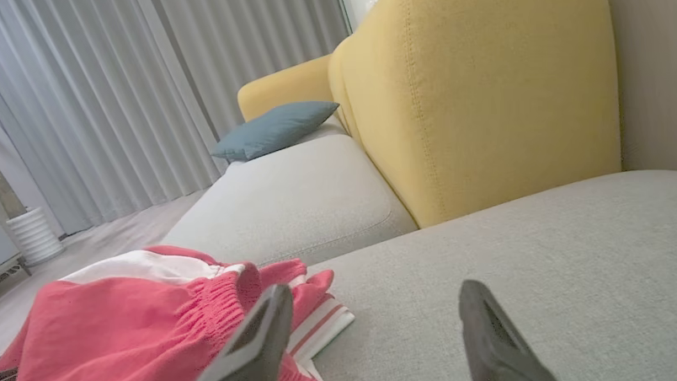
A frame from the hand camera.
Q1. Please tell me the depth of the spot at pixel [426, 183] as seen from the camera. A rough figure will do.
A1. 25 in.

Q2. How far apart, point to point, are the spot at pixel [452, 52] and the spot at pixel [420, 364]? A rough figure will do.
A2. 17 in.

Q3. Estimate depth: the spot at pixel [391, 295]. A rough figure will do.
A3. 13 in.

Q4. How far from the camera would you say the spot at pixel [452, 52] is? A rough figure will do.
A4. 22 in.

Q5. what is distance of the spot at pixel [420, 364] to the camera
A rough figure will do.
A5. 10 in.

